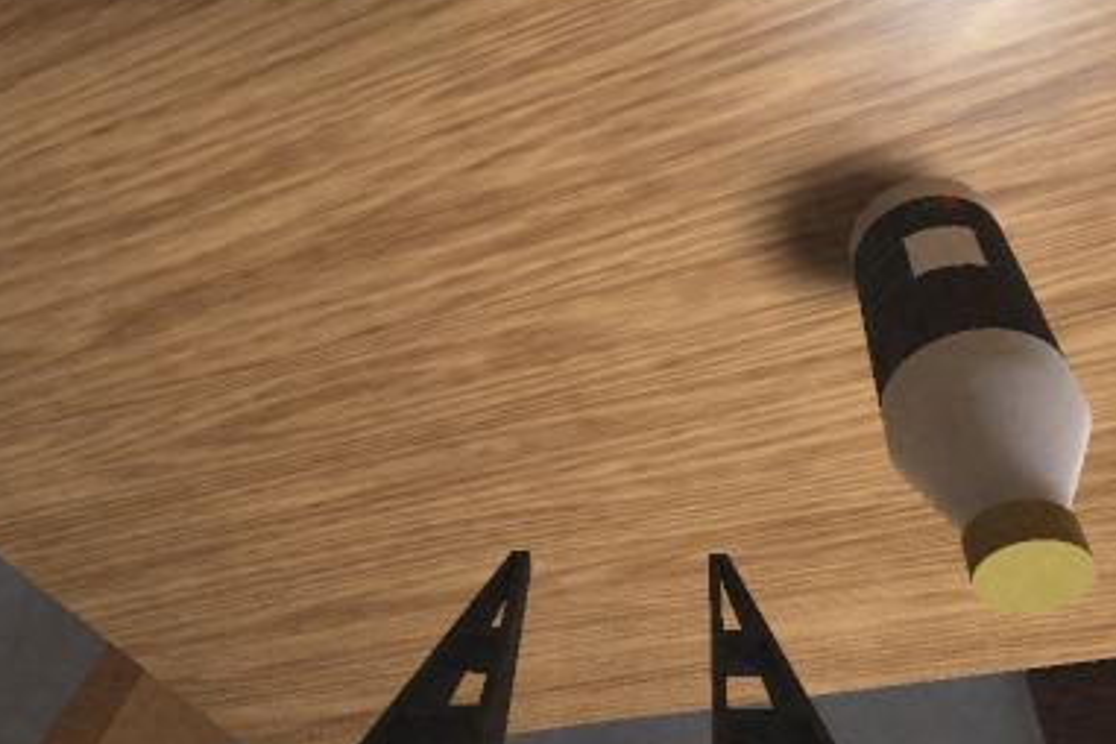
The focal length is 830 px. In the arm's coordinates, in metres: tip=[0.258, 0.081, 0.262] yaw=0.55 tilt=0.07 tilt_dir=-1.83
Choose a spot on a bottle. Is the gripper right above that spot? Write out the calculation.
Bottle: pixel (973, 391)
Where the gripper would land: (688, 79)
Gap right in the picture: about 0.087 m
Gap up in the picture: about -0.042 m
Picture right, in the arm's axes = (cos(yaw), sin(yaw)) = (cos(0.55), sin(0.55)) = (0.853, 0.523)
Picture up, in the arm's axes = (-sin(yaw), cos(yaw)) = (-0.523, 0.853)
Move = gap right * picture right + gap up * picture up = 0.087 * (0.853, 0.523) + (-0.042) * (-0.523, 0.853) = (0.096, 0.010) m
Goal = tip + move = (0.258, 0.081) + (0.096, 0.010) = (0.354, 0.091) m
Length of the move = sqrt(0.096^2 + 0.010^2) = 0.097 m
Lined up (within 0.02 m)? 0.097 >= 0.02, so no
